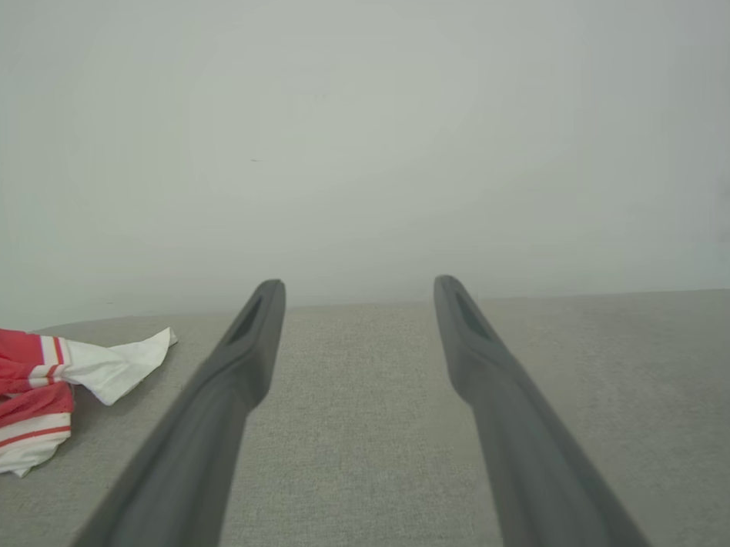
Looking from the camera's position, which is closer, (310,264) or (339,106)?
(339,106)

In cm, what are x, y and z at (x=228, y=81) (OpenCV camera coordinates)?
(-18.9, -26.7, 51.7)

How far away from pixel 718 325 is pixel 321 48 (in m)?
0.608

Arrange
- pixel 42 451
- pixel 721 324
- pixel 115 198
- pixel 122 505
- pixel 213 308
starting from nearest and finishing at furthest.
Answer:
pixel 122 505 < pixel 42 451 < pixel 721 324 < pixel 115 198 < pixel 213 308

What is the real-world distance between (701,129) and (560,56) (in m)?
0.292

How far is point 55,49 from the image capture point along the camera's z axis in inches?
19.10

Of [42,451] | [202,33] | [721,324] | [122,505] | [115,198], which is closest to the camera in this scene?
[122,505]

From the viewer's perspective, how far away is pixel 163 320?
471 mm

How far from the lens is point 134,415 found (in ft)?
1.027

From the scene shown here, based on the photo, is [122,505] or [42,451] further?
[42,451]

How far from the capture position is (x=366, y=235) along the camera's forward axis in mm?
618

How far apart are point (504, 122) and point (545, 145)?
0.079 m

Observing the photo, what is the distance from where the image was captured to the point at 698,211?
0.645 meters

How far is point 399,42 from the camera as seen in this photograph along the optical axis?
1.677 feet

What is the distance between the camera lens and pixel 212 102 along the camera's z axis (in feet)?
1.727

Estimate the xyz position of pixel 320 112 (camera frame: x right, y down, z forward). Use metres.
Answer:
(-0.064, -0.233, 0.541)

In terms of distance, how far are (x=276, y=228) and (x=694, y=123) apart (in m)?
0.712

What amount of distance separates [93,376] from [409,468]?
0.819 feet

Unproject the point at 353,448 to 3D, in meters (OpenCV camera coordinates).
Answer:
(-0.008, 0.127, 0.275)

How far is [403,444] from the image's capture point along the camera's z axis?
0.910 ft

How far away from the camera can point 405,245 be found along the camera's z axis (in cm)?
62.9

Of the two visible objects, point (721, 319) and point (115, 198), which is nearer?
point (721, 319)

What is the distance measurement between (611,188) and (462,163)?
0.268 metres
